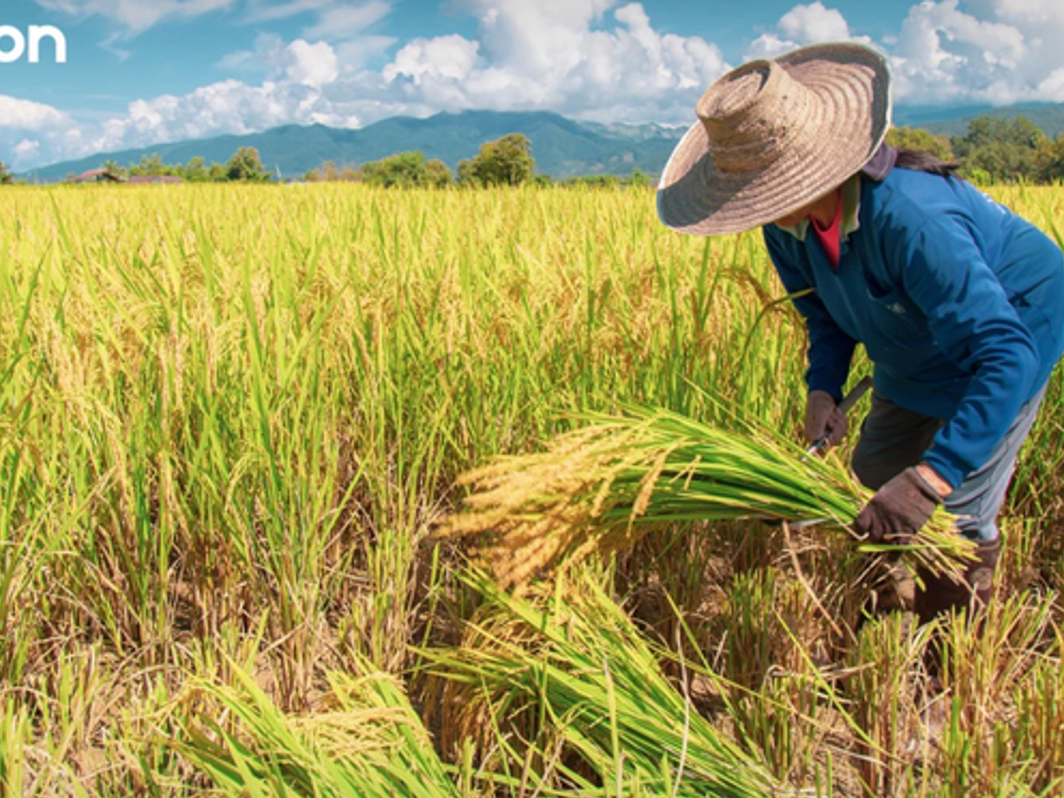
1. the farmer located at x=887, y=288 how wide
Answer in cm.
42.3
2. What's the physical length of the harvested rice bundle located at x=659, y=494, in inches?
32.0
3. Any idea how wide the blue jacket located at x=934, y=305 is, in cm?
56.1
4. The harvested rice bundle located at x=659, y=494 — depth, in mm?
1720
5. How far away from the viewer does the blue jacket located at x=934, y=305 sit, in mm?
1705
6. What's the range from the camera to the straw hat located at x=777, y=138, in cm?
172.5
